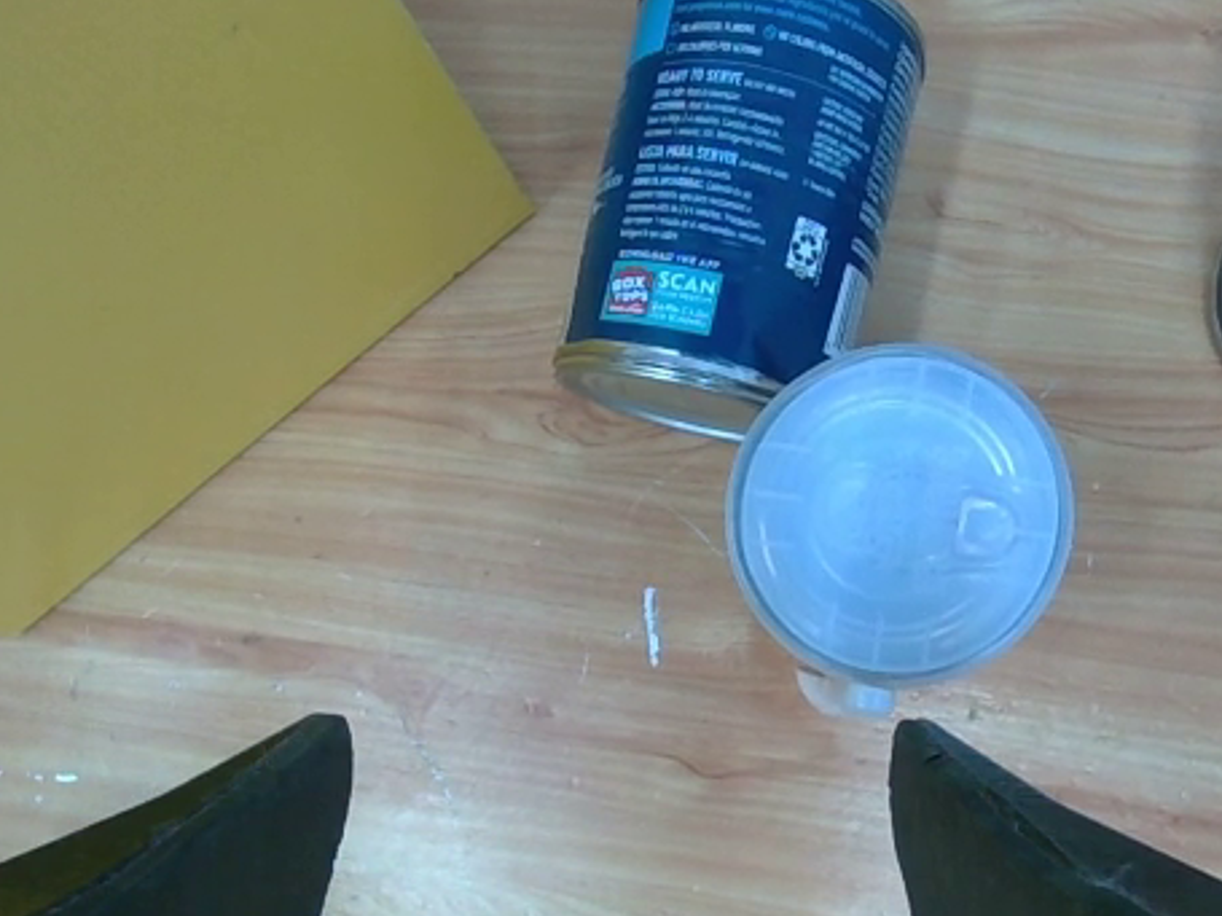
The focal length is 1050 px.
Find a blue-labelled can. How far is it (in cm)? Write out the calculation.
Location: (772, 79)
Endpoints: (605, 161), (882, 227)
Size in pixels = sqrt((882 - 605)**2 + (227 - 161)**2) = 285 px
True size ~ 7.7 cm
Depth = focal length * true size / size in pixels = 1050 * 7.7 / 285 = 28.4 cm
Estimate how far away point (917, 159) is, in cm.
34.1
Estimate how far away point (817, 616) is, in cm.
20.2
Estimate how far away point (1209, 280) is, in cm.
32.8
